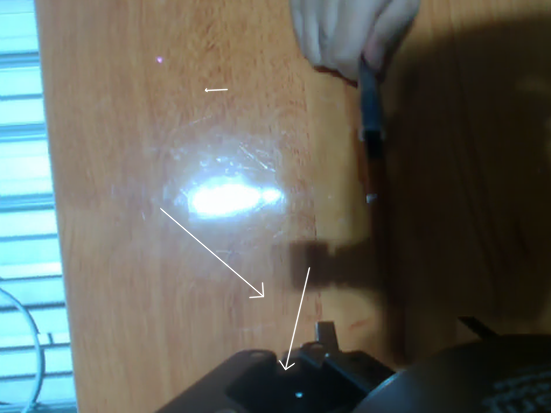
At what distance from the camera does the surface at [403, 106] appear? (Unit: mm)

342 millimeters.

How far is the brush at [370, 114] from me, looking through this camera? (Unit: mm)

332 millimeters.

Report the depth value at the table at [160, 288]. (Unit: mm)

352 millimeters.

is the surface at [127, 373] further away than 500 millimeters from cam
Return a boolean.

False

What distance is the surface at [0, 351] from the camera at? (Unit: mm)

359 millimeters.

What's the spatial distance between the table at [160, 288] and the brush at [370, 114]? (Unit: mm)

177 millimeters.

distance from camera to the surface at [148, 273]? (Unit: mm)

351 millimeters.

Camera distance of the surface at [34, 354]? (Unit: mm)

359 millimeters.

